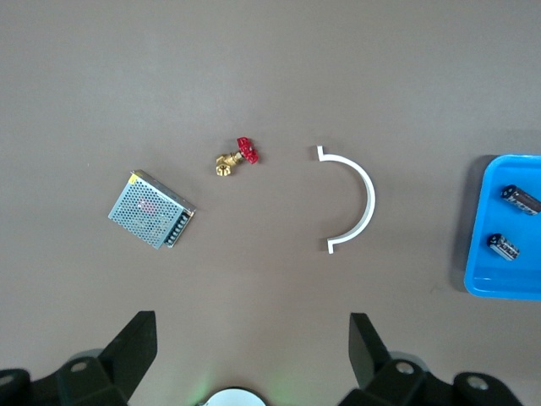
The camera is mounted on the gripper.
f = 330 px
Between the point at column 164, row 387 and the point at column 314, row 13, the one lying at greater depth is the point at column 164, row 387.
As far as I can tell, the point at column 297, row 19 is 54.7 centimeters from the camera.
The point at column 449, row 210 has a depth from the camera of 60.4 centimeters.
